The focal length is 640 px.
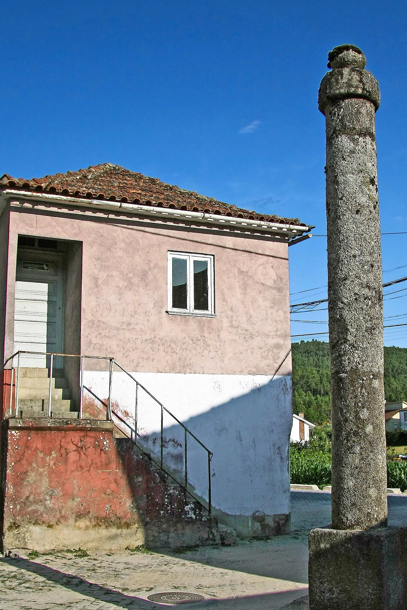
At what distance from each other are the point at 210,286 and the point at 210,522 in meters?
4.79

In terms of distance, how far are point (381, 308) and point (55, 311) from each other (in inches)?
386

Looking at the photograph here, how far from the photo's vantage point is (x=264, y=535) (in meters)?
12.6

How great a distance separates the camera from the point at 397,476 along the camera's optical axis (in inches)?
935

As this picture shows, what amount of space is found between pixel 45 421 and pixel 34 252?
172 inches

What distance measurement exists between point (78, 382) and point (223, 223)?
4.47 meters

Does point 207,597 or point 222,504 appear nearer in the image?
point 207,597

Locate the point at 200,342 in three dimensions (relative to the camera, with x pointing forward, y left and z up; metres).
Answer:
(13.04, 0.06, -0.77)

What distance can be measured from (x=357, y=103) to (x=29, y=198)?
818 cm

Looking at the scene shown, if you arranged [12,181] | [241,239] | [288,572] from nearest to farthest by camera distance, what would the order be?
[288,572] < [12,181] < [241,239]

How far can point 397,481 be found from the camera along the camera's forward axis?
2371 cm

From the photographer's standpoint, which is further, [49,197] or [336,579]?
[49,197]

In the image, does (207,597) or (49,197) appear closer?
(207,597)

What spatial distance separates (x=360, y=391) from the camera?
15.0ft

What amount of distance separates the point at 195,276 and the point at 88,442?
14.3 feet

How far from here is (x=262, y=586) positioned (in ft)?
26.8

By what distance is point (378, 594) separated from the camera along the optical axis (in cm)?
398

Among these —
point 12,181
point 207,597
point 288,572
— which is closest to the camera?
point 207,597

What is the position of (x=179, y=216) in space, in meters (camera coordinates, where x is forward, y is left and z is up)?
(13.17, 0.48, 1.79)

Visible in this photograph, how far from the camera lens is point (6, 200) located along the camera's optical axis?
12.0 metres

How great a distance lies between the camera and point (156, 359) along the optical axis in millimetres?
12631

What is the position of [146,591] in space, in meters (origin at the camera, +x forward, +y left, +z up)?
(7.79, 0.71, -3.55)

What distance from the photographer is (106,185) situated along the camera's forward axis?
1371cm
